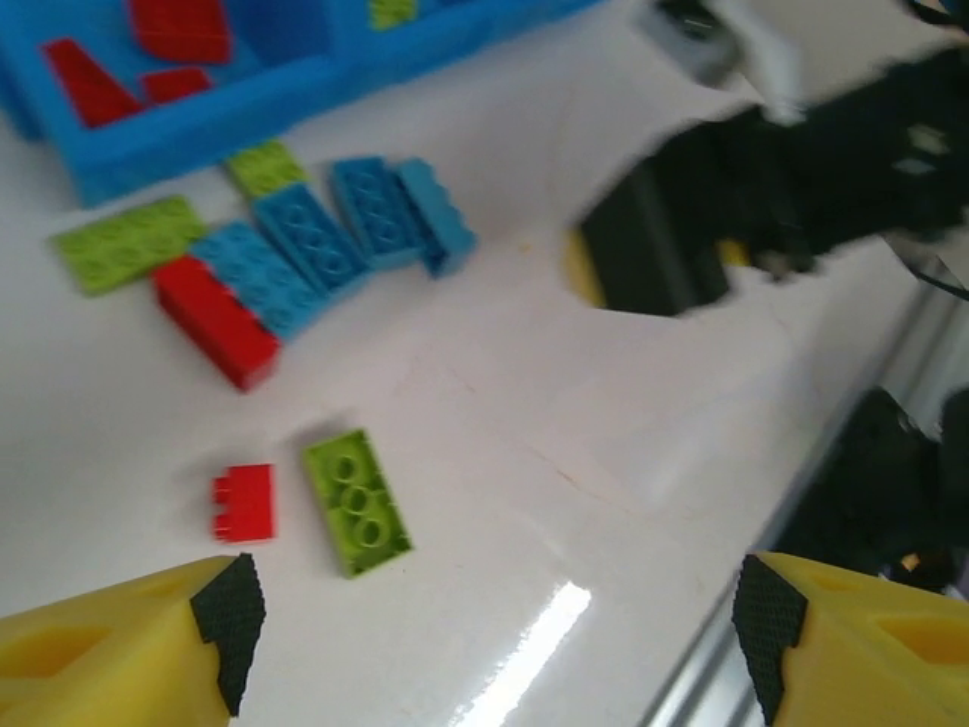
**Question:** Tell me how far it is between the long green brick seen at 129,244 and the long red brick seen at 214,321.
**Answer:** Straight line: 66 millimetres.

**Question:** 90 millimetres wide hole, the long green brick seen at 129,244 pass or not
**Answer:** yes

**Question:** Looking at this photo, what's the depth of the small red brick seen at 244,505?
**Answer:** Roughly 248 millimetres from the viewpoint.

